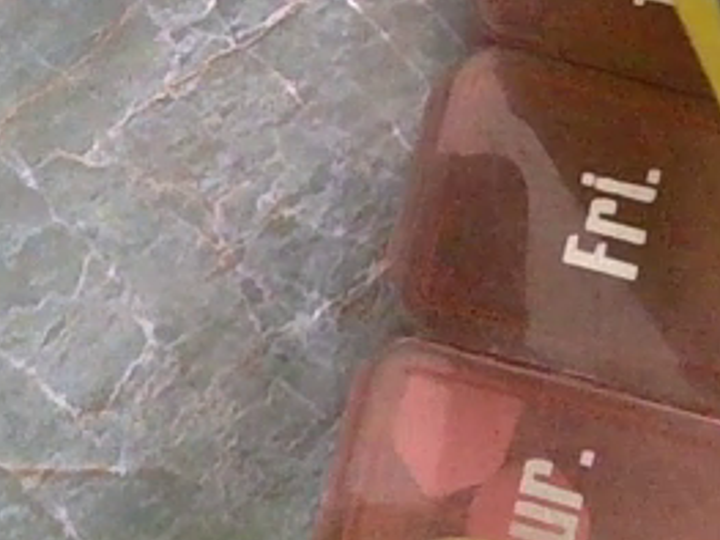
direct distance the point at (414, 176)–the containers at (598, 231) = 1.8 cm
the point at (414, 176) depth from viewpoint = 10.2 cm
the point at (390, 302) camera range = 12.3 cm
farther of the containers at (598, 231) and the point at (318, 149) = The point at (318, 149)
